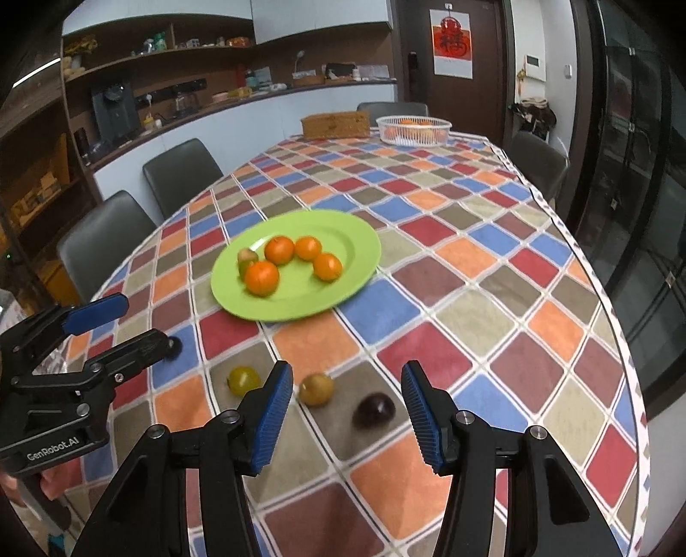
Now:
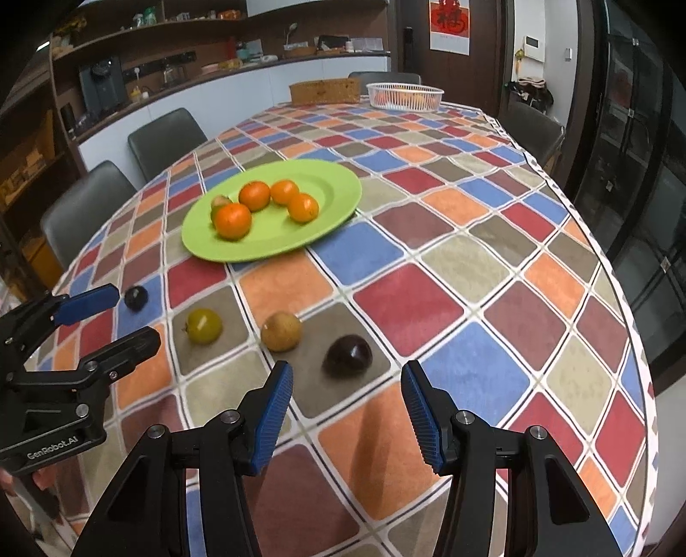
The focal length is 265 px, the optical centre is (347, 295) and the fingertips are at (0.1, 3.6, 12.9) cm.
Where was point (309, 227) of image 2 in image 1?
[335, 287]
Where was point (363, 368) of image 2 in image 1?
[387, 420]
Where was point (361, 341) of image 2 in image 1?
[385, 397]
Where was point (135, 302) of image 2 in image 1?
[171, 352]
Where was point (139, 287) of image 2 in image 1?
[174, 337]
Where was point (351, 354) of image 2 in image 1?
[378, 409]
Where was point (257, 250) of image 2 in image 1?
[287, 311]
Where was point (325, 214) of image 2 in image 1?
[348, 272]
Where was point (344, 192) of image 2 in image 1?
[364, 250]
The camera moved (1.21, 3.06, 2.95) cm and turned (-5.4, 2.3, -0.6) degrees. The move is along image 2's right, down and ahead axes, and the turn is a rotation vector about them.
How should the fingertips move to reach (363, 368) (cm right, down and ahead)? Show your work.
Same point in image 1: (387, 420)
Lens distortion: too large to triangulate
Estimated depth ≈ 15.7 cm
Right of the camera ≈ 1.0 cm
Down from the camera ≈ 4.5 cm
Offset = (right, down, depth) - fingertips = (1.0, 4.5, 15.7) - (0.1, 3.6, 12.9) = (0.9, 0.9, 2.8) cm
Between the fingers? no
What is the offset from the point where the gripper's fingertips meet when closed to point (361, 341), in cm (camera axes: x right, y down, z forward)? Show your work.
Same point in image 1: (385, 397)
Lens distortion: too large to triangulate
Estimated depth ≈ 16.1 cm
Right of the camera = (x - centre x) · depth / focal length = (361 - 347) · 16.1 / 265 = 0.9 cm
Down from the camera = (y - centre y) · depth / focal length = (341 - 295) · 16.1 / 265 = 2.8 cm
Offset = (right, down, depth) - fingertips = (0.9, 2.8, 16.1) - (0.1, 3.6, 12.9) = (0.8, -0.8, 3.2) cm
Between the fingers? no
